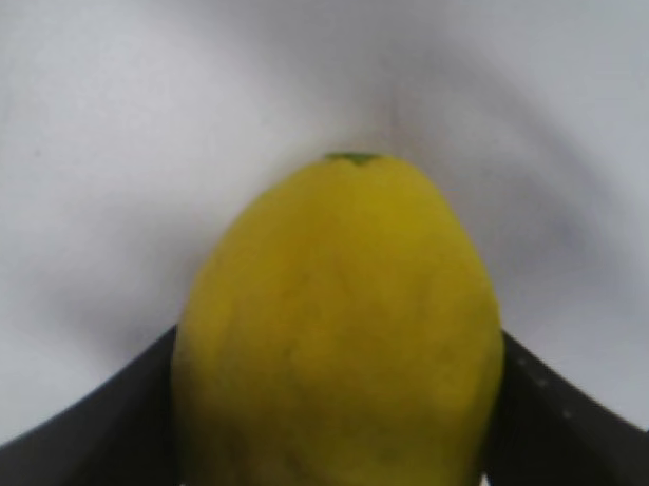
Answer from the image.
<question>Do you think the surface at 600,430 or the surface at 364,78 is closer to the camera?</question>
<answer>The surface at 600,430.</answer>
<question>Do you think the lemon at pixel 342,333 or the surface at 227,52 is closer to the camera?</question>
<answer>The lemon at pixel 342,333.</answer>
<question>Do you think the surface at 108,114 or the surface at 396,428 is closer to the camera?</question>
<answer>The surface at 396,428.</answer>
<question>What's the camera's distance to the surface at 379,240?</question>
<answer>87 mm.</answer>
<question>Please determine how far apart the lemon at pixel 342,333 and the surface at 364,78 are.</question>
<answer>59 mm.</answer>
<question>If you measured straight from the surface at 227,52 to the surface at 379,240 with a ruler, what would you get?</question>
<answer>52 mm.</answer>
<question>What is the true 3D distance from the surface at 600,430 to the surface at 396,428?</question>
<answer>29 mm.</answer>
